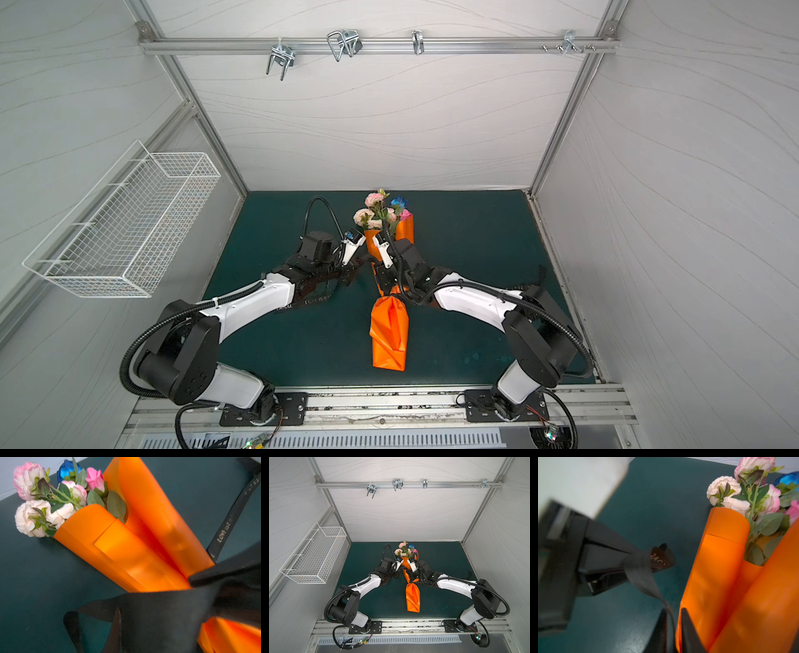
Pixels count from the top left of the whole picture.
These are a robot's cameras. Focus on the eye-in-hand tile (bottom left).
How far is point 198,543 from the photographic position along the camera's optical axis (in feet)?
0.532

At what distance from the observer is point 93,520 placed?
14.1cm

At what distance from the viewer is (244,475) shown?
37.2cm

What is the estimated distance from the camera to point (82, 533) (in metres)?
0.144

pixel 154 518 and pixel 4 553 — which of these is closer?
pixel 154 518

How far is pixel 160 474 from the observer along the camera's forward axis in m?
0.347

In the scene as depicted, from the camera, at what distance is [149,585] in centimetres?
14.3

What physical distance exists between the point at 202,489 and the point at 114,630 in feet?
1.343

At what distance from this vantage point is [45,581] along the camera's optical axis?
0.656ft

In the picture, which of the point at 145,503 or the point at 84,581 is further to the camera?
the point at 84,581

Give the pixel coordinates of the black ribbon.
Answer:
(153, 606)

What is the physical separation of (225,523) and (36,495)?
0.436 m

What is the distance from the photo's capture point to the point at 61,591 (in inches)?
7.73

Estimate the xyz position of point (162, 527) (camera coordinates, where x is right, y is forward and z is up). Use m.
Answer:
(0.043, 0.149, 0.035)

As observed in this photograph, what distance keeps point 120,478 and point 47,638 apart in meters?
0.254

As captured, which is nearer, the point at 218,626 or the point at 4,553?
the point at 218,626

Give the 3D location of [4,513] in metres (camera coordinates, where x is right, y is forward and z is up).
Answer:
(-0.315, 0.247, 0.096)

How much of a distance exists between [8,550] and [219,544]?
0.467 m
